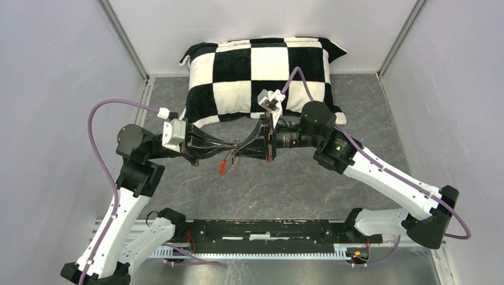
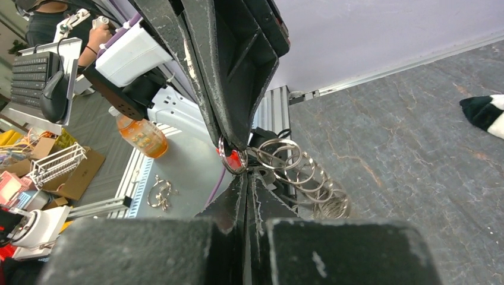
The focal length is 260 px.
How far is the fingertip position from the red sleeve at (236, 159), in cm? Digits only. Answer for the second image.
2.3
